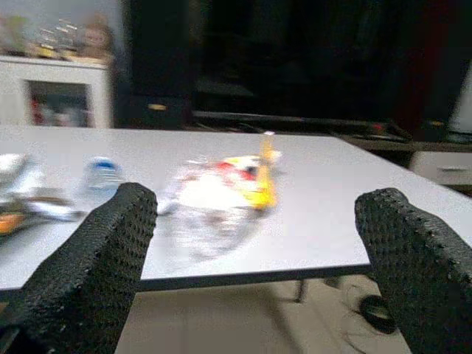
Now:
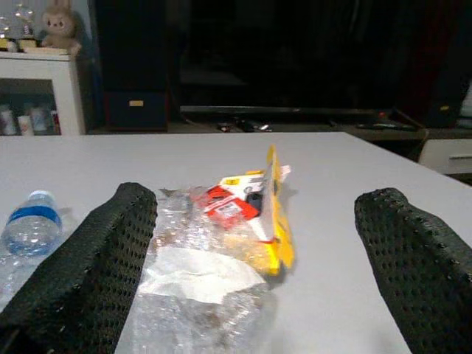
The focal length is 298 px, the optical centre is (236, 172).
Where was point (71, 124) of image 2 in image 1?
[100, 122]
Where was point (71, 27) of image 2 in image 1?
[107, 41]
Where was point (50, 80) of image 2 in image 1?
[85, 85]
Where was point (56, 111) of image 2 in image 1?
[88, 111]
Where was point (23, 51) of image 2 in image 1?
[65, 59]
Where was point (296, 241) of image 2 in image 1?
[280, 199]
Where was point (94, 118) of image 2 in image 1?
[120, 118]
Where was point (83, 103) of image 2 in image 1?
[112, 105]
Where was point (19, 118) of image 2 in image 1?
[56, 115]
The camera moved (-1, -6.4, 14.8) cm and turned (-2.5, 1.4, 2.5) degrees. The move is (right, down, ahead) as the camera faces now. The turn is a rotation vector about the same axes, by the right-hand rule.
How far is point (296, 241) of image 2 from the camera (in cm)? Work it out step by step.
In image 1: (280, 199)
Lens distortion: small
Corrected for the turn = (280, 199) rotated by (2.5, -1.4, -2.5) degrees = (273, 184)
Parallax in y = 184 - 241 = -57 px
Pixels from centre = 184 - 172 = 12 px
Depth = (focal length * move down - pixels from centre * move ahead) / parallax = (298 * (-6.4) - 12 * 14.8) / (-57) = (-1907.2 - 177.6) / (-57) = -2084.8 / (-57) = 36.6 cm
